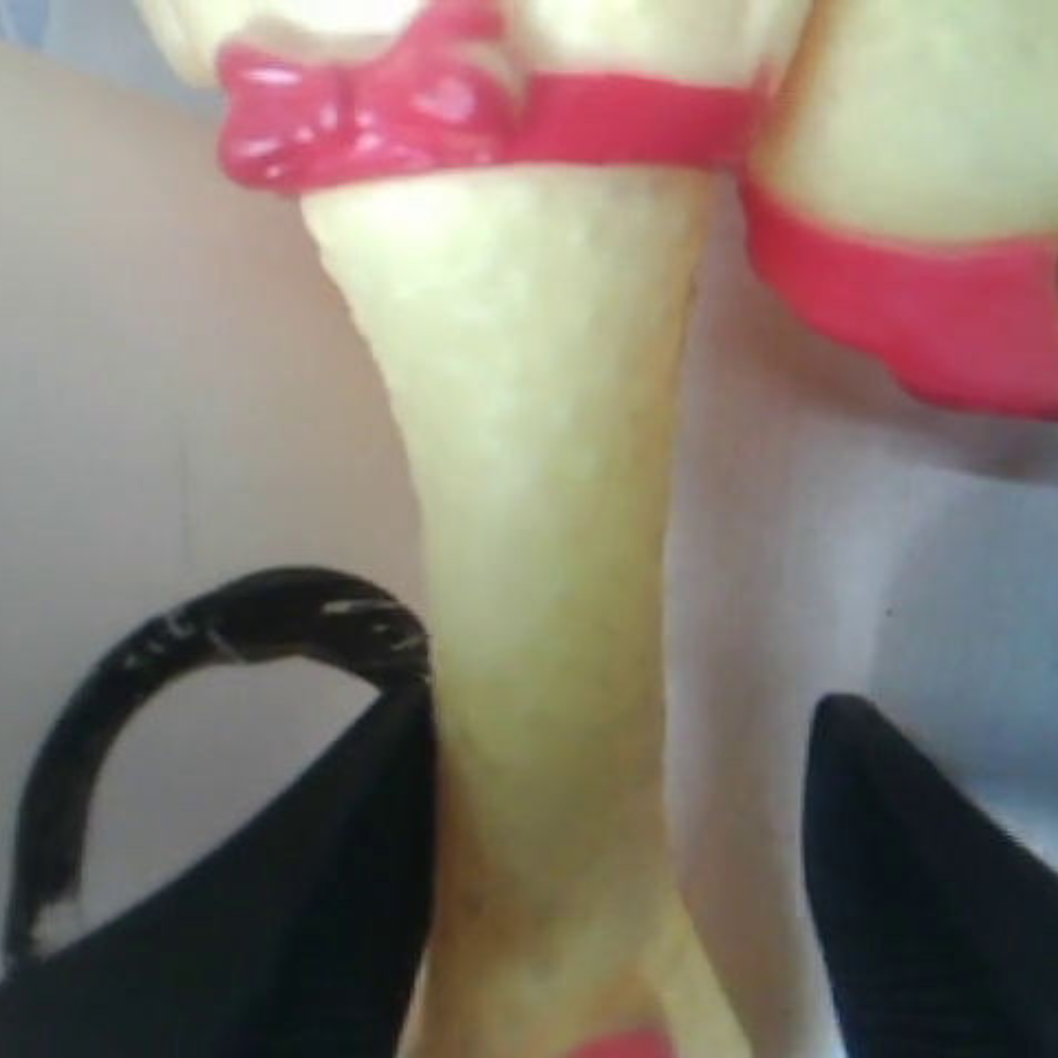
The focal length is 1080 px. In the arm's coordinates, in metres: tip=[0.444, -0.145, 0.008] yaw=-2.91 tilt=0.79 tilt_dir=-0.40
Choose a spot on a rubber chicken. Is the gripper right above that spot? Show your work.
Rubber chicken: at (951, 137)
Spot straight below the gripper: (631, 767)
Error right in the image: about 0.037 m
Error up in the image: about 0.063 m
Image right, in the arm's axes = (cos(yaw), sin(yaw)) = (cos(-2.91), sin(-2.91)) = (-0.973, -0.230)
Image up, in the arm's axes = (-sin(yaw), cos(yaw)) = (0.230, -0.973)
Move = error right * image right + error up * image up = 0.037 * (-0.973, -0.230) + 0.063 * (0.230, -0.973) = (-0.022, -0.070) m
Goal = tip + move = (0.444, -0.145) + (-0.022, -0.070) = (0.422, -0.215) m
Length of the move = sqrt((-0.022)^2 + (-0.070)^2) = 0.073 m
Lined up (within 0.02 m)? 0.073 >= 0.02, so no
